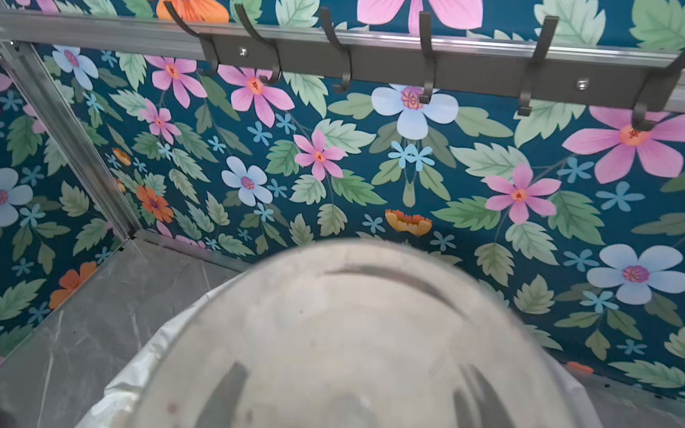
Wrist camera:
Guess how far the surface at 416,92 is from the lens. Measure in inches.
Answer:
13.3 in.
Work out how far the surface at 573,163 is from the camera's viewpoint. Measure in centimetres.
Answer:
33.0 cm.
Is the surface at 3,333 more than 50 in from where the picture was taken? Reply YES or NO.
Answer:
NO.
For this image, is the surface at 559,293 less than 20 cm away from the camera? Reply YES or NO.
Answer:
NO.
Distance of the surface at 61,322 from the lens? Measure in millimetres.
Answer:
621 mm.
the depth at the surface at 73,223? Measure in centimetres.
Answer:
70.2 cm.
